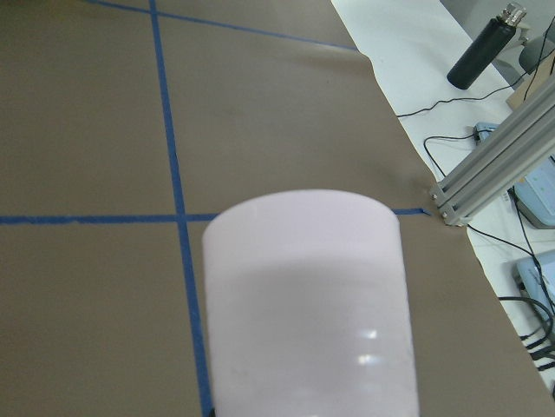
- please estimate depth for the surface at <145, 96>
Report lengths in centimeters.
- 52.2 centimetres.
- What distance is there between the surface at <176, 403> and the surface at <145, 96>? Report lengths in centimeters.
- 37.2 centimetres.
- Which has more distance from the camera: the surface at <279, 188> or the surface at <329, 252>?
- The surface at <279, 188>.
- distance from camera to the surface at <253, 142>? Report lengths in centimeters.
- 54.3 centimetres.
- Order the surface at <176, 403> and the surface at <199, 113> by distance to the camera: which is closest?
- The surface at <176, 403>.
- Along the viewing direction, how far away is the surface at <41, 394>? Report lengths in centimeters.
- 30.1 centimetres.
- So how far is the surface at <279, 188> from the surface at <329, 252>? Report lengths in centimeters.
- 40.3 centimetres.
